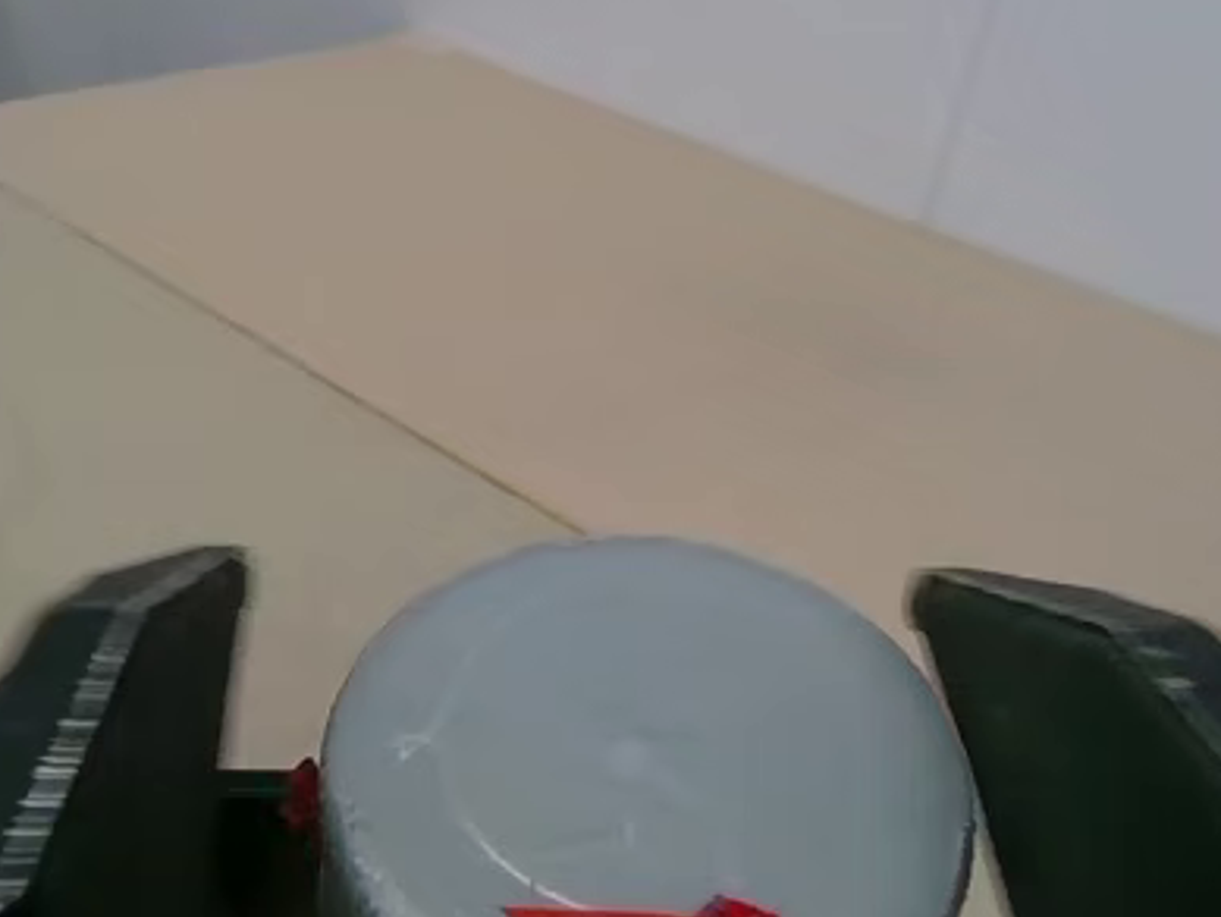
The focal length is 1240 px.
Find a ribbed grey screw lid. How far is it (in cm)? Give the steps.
Location: (607, 723)
Edge pixels: (323, 824), (972, 836)
Apparent size = √((972 - 323)² + (836 - 824)²) = 649 px
Physical size ≈ 4.2 cm
Depth = focal length × physical size / apparent size = 1240 × 4.2 / 649 = 8.0 cm
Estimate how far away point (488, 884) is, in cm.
7.4
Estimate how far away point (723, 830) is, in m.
0.079
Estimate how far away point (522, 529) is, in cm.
40.6
